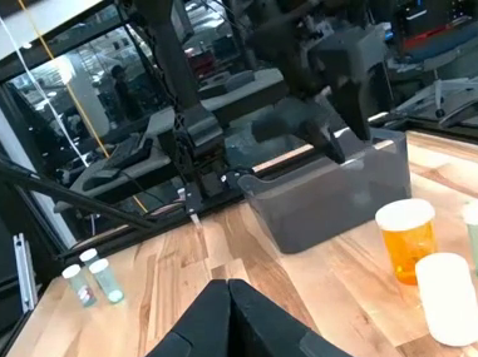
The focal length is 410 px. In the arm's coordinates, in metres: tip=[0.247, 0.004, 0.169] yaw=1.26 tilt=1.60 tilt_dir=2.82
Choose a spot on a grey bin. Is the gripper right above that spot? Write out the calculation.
Grey bin: pixel (311, 204)
Going straight down, the gripper lands: below the picture
Gap right in the picture ≈ 0.085 m
Gap up in the picture ≈ 0.353 m
Picture right, in the arm's axes = (cos(yaw), sin(yaw)) = (cos(1.26), sin(1.26)) = (0.306, 0.952)
Picture up, in the arm's axes = (-sin(yaw), cos(yaw)) = (-0.952, 0.306)
Move = gap right · picture right + gap up · picture up = 0.085 · (0.306, 0.952) + 0.353 · (-0.952, 0.306) = (-0.310, 0.189) m
Goal = tip + move = (0.247, 0.004) + (-0.310, 0.189) = (-0.063, 0.193) m
Length of the move = √((-0.310)² + 0.189²) = 0.363 m
Lined up (within 0.02 m)? 0.363 ≥ 0.02, so no
